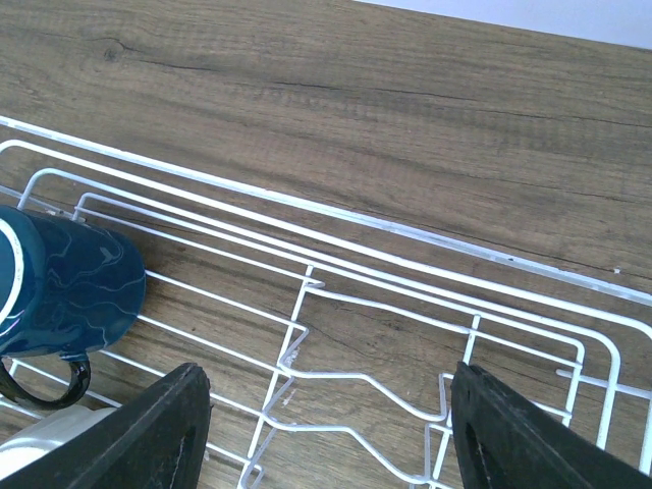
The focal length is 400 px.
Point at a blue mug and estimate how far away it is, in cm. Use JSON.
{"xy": [71, 275], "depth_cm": 22.3}
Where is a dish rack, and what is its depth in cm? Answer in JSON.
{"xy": [297, 250], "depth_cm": 24.9}
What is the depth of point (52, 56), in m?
0.352
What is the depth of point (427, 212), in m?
0.284
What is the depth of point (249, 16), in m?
0.335
